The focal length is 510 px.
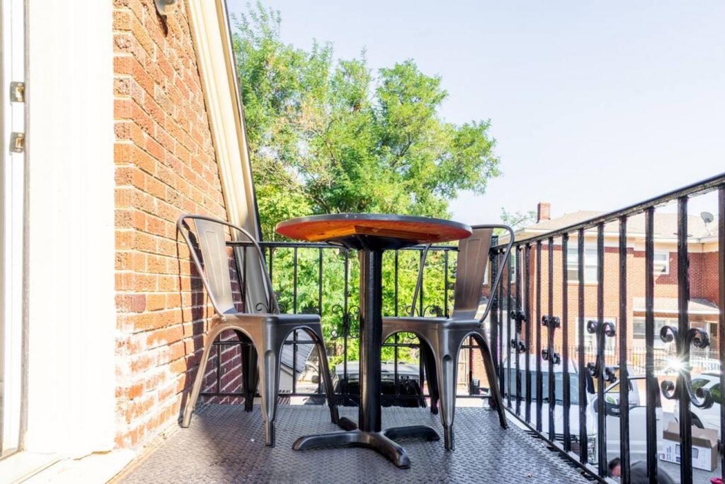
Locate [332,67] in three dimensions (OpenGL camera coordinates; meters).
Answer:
(-1.09, 6.36, -18.45)

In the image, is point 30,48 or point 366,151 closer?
point 30,48

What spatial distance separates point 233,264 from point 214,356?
76cm

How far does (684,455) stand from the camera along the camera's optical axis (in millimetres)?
1187

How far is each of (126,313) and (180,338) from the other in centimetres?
58

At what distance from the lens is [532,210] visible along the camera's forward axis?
32.3m

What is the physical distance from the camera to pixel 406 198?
1661 centimetres

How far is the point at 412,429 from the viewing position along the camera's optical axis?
1992 mm

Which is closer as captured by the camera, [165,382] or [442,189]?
[165,382]

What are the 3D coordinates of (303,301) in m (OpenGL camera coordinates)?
(-1.63, -1.63, -13.93)

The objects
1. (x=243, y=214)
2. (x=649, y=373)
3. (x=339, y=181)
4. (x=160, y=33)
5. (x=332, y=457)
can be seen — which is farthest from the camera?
(x=339, y=181)

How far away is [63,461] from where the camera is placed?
60.1 inches

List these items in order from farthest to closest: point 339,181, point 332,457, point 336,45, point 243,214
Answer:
point 336,45
point 339,181
point 243,214
point 332,457

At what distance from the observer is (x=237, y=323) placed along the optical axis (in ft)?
6.61

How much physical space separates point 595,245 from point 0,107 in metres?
15.8

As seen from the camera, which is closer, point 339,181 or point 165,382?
point 165,382

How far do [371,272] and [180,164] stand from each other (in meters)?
1.08

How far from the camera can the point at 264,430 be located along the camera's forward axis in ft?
6.36

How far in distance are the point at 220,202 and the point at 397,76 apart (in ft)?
51.9

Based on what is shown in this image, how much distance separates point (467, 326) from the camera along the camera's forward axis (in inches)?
78.4

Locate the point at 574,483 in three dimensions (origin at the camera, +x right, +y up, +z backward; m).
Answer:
(0.67, -0.76, -1.59)

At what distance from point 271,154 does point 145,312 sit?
575 inches

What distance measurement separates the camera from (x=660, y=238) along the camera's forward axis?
14.3 metres
